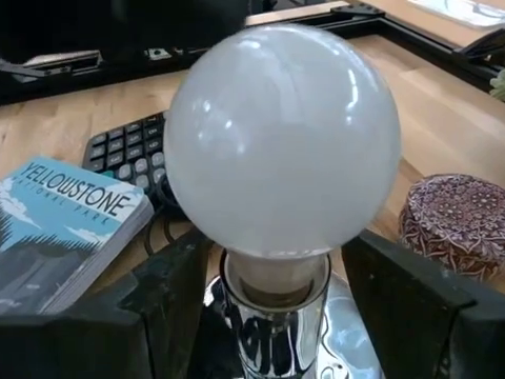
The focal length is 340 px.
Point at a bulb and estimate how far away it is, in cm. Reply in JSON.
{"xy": [282, 131], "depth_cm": 6.4}
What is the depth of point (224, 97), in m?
0.067
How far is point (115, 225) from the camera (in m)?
0.206
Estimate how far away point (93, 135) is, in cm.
35.3
